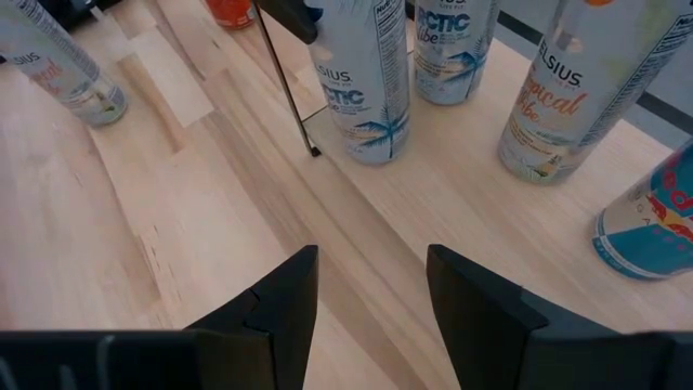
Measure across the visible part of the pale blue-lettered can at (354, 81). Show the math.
Physical span: about 5.5 cm
Endpoints: (321, 83), (407, 79)
Span in pixels = sqrt((407 - 321)^2 + (83 - 79)^2) = 86 px
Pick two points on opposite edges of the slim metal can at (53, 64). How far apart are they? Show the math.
Physical span: about 5.4 cm
Endpoints: (36, 83), (75, 43)
Span in pixels = sqrt((75 - 36)^2 + (83 - 43)^2) = 56 px
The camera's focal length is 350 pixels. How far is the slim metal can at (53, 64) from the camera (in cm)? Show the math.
Distance = focal length * physical span / span in pixels = 350 * 5.4 / 56 = 33.8 cm
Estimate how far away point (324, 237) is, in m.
0.311
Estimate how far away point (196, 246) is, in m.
0.324
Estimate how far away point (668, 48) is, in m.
0.149
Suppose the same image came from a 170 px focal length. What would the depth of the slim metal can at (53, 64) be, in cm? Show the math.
Distance = focal length * physical span / span in pixels = 170 * 5.4 / 56 = 16.4 cm
